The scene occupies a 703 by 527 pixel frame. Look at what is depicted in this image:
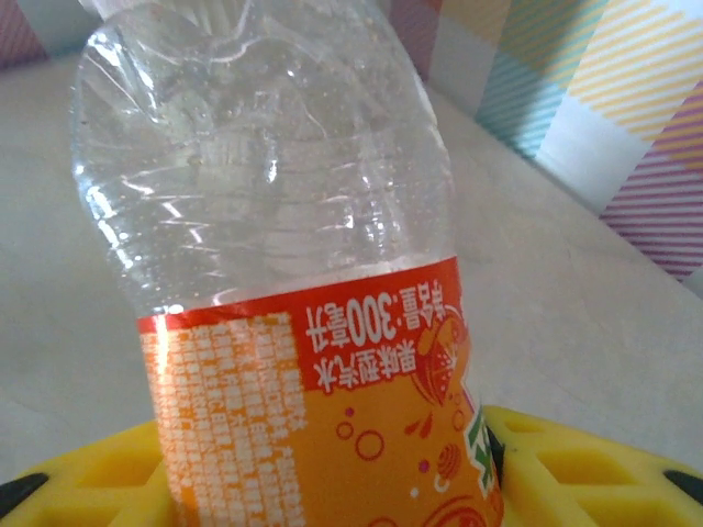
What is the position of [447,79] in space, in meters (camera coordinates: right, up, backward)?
(0.118, 0.216, -0.499)

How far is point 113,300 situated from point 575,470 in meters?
0.363

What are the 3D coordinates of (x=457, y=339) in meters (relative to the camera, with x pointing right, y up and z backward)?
(0.016, -0.011, -0.064)

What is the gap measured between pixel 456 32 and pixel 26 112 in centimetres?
49.8

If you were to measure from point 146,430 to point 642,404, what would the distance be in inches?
13.36

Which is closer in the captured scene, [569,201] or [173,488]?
[173,488]

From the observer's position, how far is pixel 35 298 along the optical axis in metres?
0.353

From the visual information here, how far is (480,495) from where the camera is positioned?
6.1cm

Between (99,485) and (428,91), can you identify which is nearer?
(99,485)

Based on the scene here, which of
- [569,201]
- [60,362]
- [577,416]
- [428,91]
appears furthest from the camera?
[428,91]

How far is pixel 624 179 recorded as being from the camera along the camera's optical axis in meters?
0.375

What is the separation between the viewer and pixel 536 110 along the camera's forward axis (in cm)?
41.9

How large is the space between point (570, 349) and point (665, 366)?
68mm

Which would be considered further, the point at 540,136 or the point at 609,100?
the point at 540,136

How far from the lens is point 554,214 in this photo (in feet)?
1.326

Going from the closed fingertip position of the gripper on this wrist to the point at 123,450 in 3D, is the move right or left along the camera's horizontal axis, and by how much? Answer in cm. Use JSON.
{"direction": "left", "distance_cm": 3.8}

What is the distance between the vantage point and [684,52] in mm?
299

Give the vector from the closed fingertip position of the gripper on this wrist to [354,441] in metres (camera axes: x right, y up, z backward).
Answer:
(0.000, 0.012, 0.038)

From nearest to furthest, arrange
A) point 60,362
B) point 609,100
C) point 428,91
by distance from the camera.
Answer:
point 60,362 → point 609,100 → point 428,91

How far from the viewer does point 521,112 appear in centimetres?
43.6

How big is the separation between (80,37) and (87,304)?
46.7cm

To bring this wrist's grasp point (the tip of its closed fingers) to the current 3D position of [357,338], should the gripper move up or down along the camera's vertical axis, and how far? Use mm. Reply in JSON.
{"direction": "up", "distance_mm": 26}

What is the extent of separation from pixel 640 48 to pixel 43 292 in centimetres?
50.9

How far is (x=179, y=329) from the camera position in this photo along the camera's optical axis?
2.25 inches

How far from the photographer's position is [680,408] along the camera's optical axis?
11.80 inches

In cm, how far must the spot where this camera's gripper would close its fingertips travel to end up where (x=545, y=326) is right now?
28.9

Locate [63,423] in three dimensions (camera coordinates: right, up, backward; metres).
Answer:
(-0.196, -0.109, -0.295)
